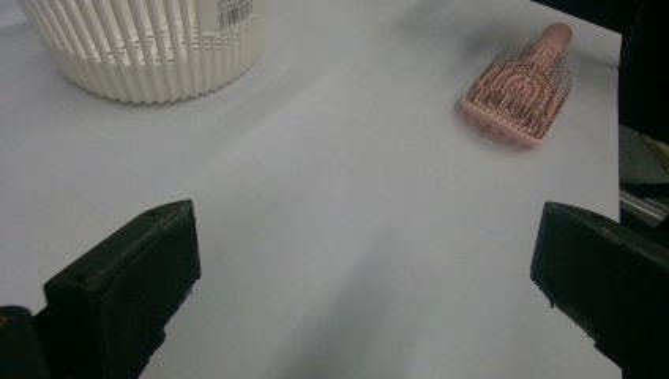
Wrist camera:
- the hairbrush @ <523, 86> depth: 30.1 cm
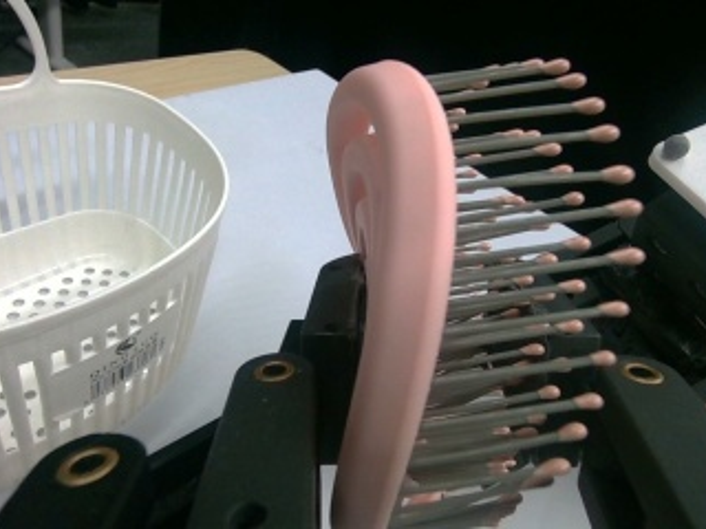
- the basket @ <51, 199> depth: 24.2 cm
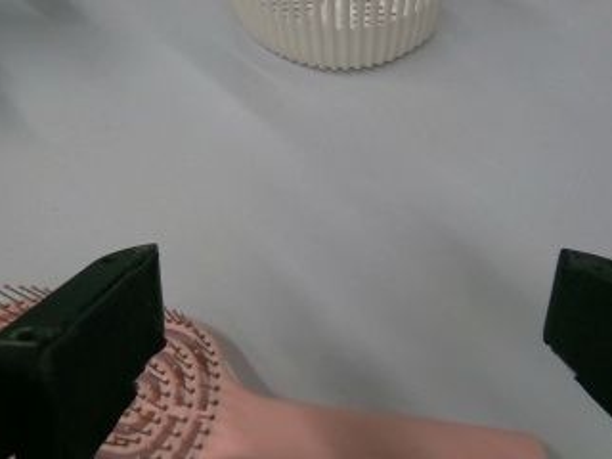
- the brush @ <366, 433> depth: 13.6 cm
